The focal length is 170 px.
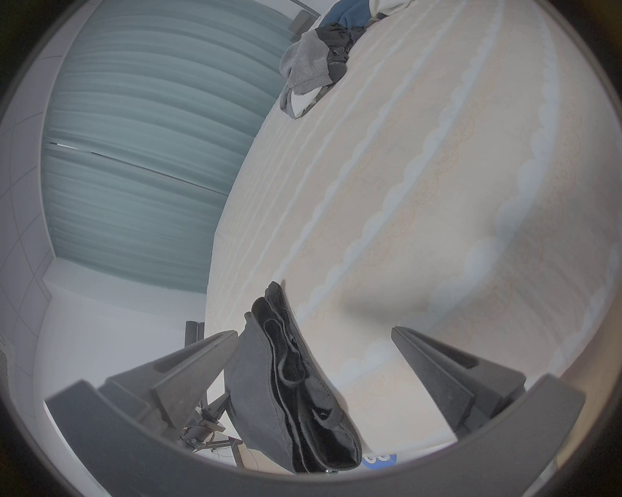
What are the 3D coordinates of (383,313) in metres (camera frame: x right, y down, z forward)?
(0.050, 0.044, 0.106)

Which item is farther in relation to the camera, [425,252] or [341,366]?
[341,366]

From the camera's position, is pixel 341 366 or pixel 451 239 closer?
pixel 451 239

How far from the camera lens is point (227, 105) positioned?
3.285 ft

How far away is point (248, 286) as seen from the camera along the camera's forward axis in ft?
1.086

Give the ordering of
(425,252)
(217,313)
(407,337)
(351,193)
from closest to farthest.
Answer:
(407,337)
(425,252)
(351,193)
(217,313)

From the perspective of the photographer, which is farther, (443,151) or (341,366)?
(341,366)

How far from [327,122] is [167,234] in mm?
2042

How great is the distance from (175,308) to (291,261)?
101.20 inches

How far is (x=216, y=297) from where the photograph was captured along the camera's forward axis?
62.8 cm

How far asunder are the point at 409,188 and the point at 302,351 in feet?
0.564

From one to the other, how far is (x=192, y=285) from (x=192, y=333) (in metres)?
0.665

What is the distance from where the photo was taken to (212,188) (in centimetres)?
140.8

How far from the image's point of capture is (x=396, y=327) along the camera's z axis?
0.090m

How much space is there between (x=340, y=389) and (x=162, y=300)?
8.898 feet

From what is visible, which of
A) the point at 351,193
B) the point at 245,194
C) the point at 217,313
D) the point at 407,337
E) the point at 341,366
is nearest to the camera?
the point at 407,337

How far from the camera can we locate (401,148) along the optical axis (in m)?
0.120

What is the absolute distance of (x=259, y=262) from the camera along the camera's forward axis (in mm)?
304

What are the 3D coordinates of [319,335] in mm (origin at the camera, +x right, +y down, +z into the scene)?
(9, 81, 147)

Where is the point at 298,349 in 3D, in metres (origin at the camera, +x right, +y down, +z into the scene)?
(-0.013, 0.101, 0.153)

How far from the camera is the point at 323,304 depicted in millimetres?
154

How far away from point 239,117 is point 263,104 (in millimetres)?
221

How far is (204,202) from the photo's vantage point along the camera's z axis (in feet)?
4.777
